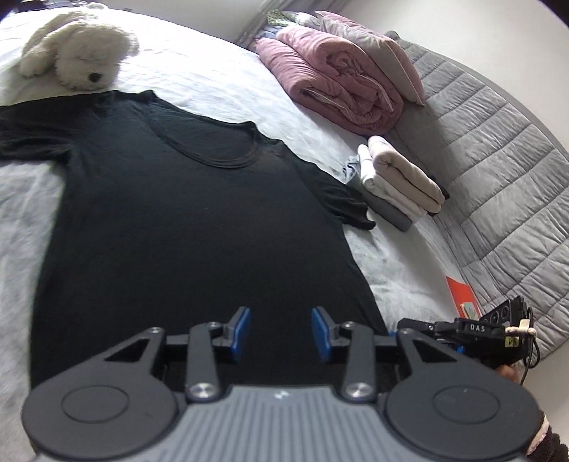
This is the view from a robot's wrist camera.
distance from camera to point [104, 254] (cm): 17
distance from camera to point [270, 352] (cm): 20
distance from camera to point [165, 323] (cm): 17
